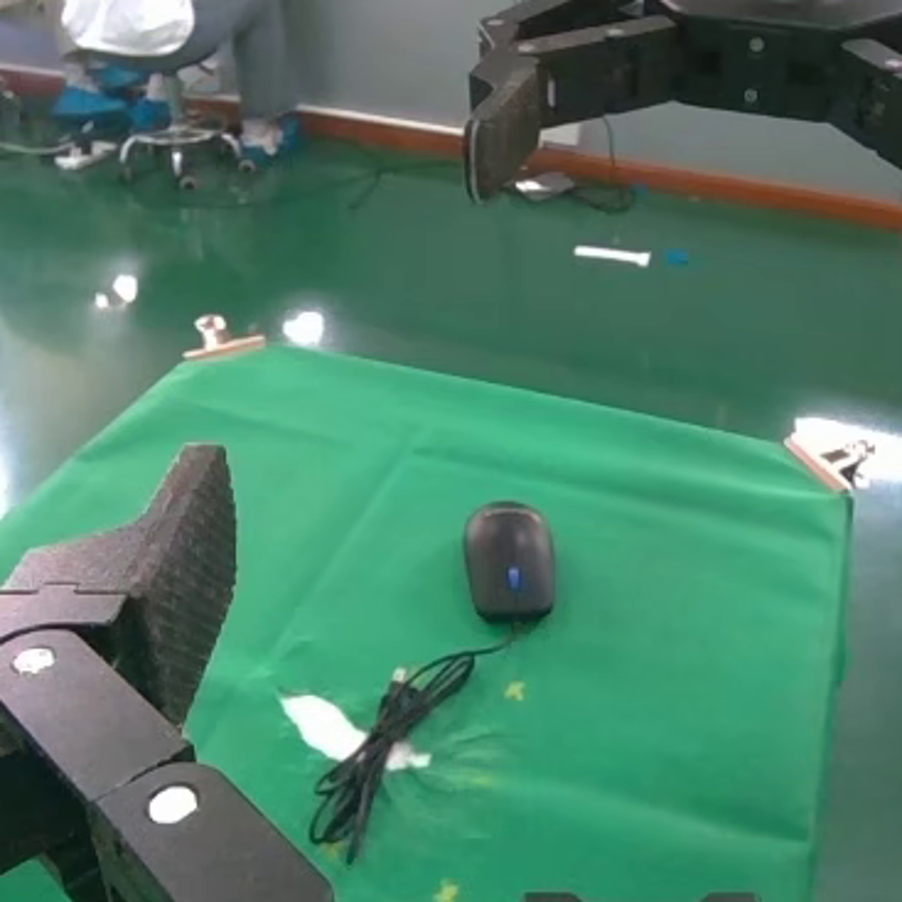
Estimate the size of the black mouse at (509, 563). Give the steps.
True span: about 8.1 cm
Edge pixels: (509, 502), (509, 620)
Span in pixels = 620 - 502 = 118 px
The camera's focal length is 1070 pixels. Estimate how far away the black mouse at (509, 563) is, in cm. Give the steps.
Distance = focal length * true span / span in pixels = 1070 * 8.1 / 118 = 73.4 cm
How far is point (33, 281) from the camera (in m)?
2.513
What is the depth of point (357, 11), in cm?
304.5
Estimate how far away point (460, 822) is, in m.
0.567
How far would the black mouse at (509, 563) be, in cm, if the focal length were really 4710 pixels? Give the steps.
Distance = focal length * true span / span in pixels = 4710 * 8.1 / 118 = 323.3 cm
